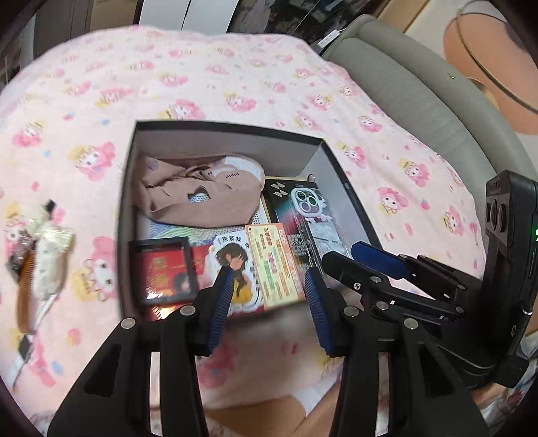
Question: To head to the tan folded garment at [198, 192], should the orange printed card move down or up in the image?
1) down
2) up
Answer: 2

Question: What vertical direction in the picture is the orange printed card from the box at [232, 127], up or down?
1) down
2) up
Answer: 1

